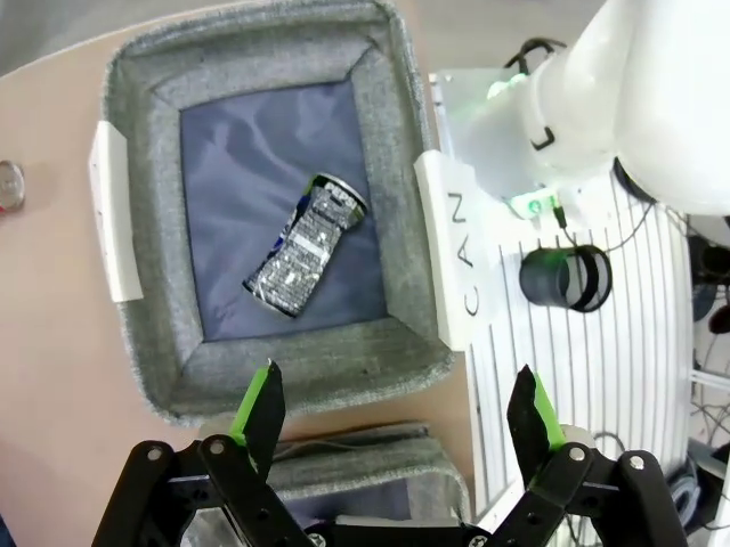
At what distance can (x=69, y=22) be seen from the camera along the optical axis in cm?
84.7

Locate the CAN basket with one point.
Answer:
(143, 227)

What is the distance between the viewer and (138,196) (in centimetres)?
26.6

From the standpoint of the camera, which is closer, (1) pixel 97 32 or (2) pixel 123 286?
(2) pixel 123 286

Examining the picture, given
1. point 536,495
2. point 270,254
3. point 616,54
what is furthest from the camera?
point 270,254

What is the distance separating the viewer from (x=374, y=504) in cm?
31.6

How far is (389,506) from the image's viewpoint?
0.32 m

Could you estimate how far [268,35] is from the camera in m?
0.26

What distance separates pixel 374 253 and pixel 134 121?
0.730 ft

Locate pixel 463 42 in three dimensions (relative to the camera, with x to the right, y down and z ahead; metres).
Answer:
(0.259, -0.724, 1.012)

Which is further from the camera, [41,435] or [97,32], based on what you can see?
[97,32]

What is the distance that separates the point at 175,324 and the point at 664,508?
12.78 inches

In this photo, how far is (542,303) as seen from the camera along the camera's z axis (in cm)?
48.1

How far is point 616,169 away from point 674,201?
396 millimetres

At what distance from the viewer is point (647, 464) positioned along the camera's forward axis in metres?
0.08

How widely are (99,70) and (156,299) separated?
24.2 centimetres

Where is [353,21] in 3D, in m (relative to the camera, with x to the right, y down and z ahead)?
(-0.015, -0.203, 0.260)

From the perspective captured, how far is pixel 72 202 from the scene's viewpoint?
0.29m
